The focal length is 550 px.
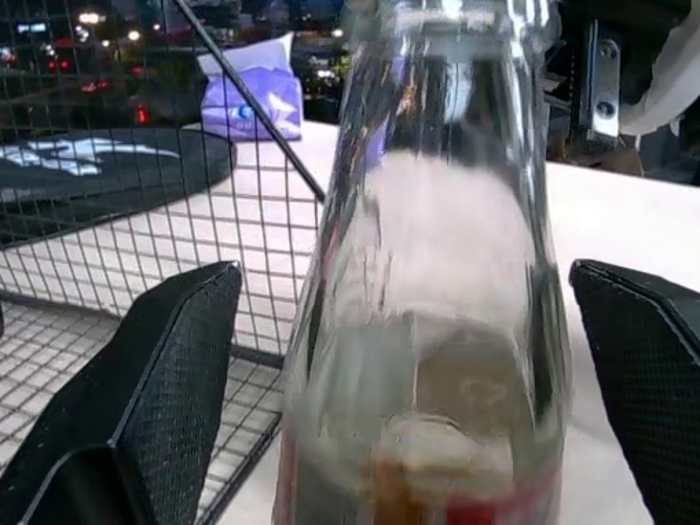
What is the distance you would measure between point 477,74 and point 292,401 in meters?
0.059

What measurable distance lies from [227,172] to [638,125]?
1.425 ft

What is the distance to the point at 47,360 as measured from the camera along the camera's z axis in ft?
0.914

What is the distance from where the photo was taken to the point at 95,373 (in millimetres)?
66

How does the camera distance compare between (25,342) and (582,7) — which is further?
(25,342)

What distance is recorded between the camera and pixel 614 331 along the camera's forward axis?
0.280 feet

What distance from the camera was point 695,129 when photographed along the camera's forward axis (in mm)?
177

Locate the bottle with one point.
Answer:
(428, 322)

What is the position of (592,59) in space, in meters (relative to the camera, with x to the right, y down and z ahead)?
(0.065, -0.054, 0.141)

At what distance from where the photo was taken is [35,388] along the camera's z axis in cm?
25.9

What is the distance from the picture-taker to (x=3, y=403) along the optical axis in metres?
0.249

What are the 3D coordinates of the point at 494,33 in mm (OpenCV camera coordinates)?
(21, -34, 78)

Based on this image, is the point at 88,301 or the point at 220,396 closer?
the point at 220,396

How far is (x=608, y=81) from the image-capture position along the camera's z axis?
5.42 inches

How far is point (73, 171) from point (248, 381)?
302 mm

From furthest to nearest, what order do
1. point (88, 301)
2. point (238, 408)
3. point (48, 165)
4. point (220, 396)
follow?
point (48, 165), point (88, 301), point (238, 408), point (220, 396)

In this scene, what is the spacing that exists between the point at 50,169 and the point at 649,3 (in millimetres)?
460

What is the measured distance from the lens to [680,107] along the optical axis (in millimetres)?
166
